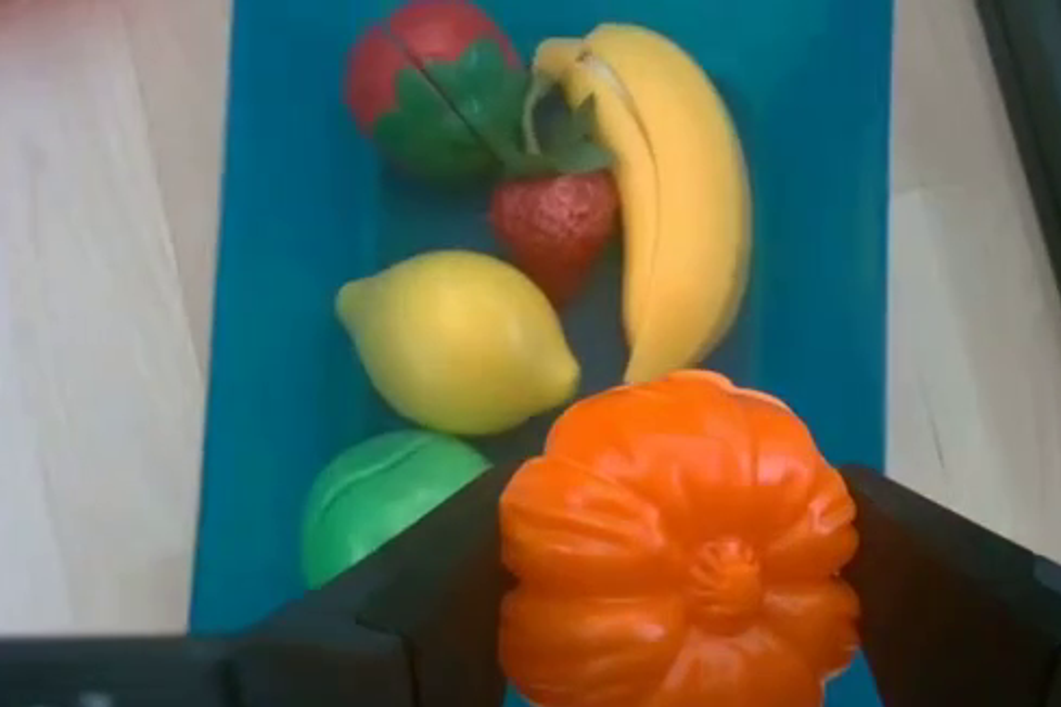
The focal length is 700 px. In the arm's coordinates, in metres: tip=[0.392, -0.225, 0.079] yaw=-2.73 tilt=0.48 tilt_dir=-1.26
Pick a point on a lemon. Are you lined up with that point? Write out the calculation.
Lemon: pixel (452, 324)
Going straight down, the gripper lands at: (663, 504)
Error right in the picture: about -0.040 m
Error up in the picture: about 0.037 m
Picture right, in the arm's axes = (cos(yaw), sin(yaw)) = (cos(-2.73), sin(-2.73)) = (-0.916, -0.400)
Picture up, in the arm's axes = (-sin(yaw), cos(yaw)) = (0.400, -0.916)
Move = error right * picture right + error up * picture up = -0.040 * (-0.916, -0.400) + 0.037 * (0.400, -0.916) = (0.051, -0.018) m
Target = tip + move = (0.392, -0.225) + (0.051, -0.018) = (0.443, -0.243) m
Length of the move = sqrt(0.051^2 + (-0.018)^2) = 0.054 m
Lined up (within 0.02 m)? 0.054 >= 0.02, so no
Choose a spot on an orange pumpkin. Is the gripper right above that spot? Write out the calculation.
Orange pumpkin: pixel (678, 638)
Going straight down, the gripper lands at: (663, 504)
Error right in the picture: about -0.003 m
Error up in the picture: about -0.014 m
Picture right, in the arm's axes = (cos(yaw), sin(yaw)) = (cos(-2.73), sin(-2.73)) = (-0.916, -0.400)
Picture up, in the arm's axes = (-sin(yaw), cos(yaw)) = (0.400, -0.916)
Move = error right * picture right + error up * picture up = -0.003 * (-0.916, -0.400) + (-0.014) * (0.400, -0.916) = (-0.003, 0.014) m
Target = tip + move = (0.392, -0.225) + (-0.003, 0.014) = (0.389, -0.211) m
Length of the move = sqrt((-0.003)^2 + 0.014^2) = 0.014 m
Lined up (within 0.02 m)? 0.014 < 0.02, so yes
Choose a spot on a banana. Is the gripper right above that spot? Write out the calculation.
Banana: pixel (669, 133)
Going straight down, the gripper lands at: (663, 504)
Error right in the picture: about 0.009 m
Error up in the picture: about 0.086 m
Picture right, in the arm's axes = (cos(yaw), sin(yaw)) = (cos(-2.73), sin(-2.73)) = (-0.916, -0.400)
Picture up, in the arm's axes = (-sin(yaw), cos(yaw)) = (0.400, -0.916)
Move = error right * picture right + error up * picture up = 0.009 * (-0.916, -0.400) + 0.086 * (0.400, -0.916) = (0.026, -0.082) m
Target = tip + move = (0.392, -0.225) + (0.026, -0.082) = (0.418, -0.307) m
Length of the move = sqrt(0.026^2 + (-0.082)^2) = 0.086 m
Lined up (within 0.02 m)? 0.086 >= 0.02, so no
